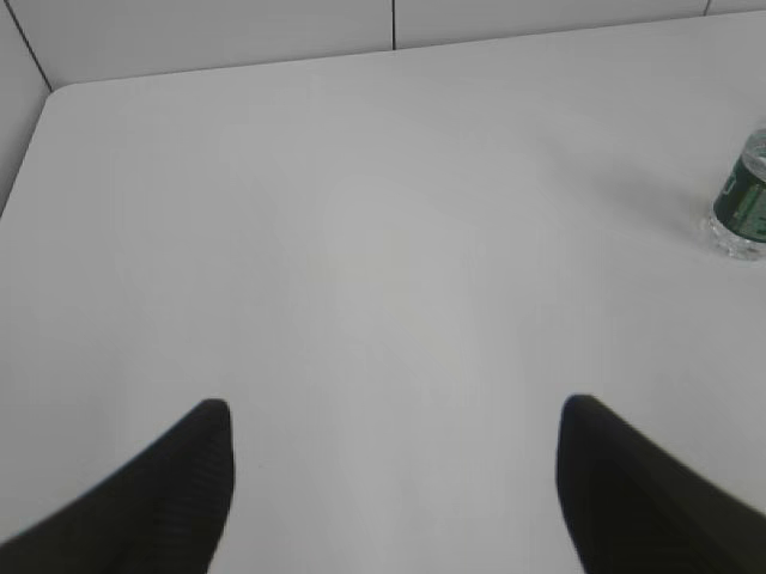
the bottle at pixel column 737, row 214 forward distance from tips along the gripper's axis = 0.305 m.
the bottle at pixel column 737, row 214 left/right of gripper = Right.
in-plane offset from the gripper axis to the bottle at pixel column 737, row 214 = 0.244 m right, then 0.039 m down.
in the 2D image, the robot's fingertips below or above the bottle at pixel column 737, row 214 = Below.
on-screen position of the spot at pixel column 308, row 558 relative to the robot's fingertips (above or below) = Below.
